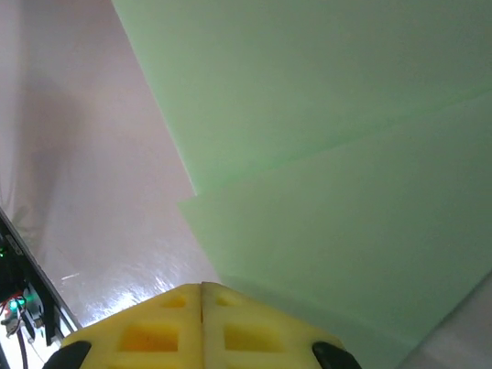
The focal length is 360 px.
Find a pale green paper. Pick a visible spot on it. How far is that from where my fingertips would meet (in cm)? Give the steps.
Where the fingertips would meet: pixel (202, 301), depth ≈ 9.4 cm
Pale green paper: pixel (362, 236), depth ≈ 9.8 cm
Ahead = object depth - fingertip depth = 9.8 - 9.4 = 0.4 cm
Right of the fingertips ≈ 4.4 cm
Down from the fingertips ≈ -1.6 cm
Total distance = √(ahead² + right² + down²) = √(0.4² + 4.4² + (-1.6)²) = 4.7 cm
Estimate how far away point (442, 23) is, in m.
0.075
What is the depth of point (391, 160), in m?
0.088
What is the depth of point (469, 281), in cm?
8.1
